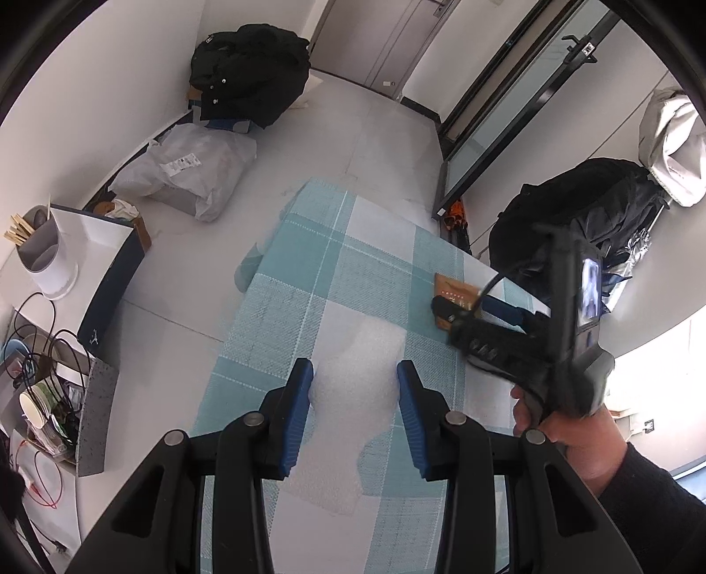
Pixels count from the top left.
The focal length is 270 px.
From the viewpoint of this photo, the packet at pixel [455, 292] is 27.7 centimeters away.
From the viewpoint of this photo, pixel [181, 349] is 51.7 centimeters away.
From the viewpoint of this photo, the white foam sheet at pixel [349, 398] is 18.9 centimeters away.
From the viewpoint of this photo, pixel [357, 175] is 103.5 centimeters away.
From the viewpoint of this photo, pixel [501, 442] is 6.7 centimeters away.
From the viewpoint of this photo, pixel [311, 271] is 22.2 centimeters away.
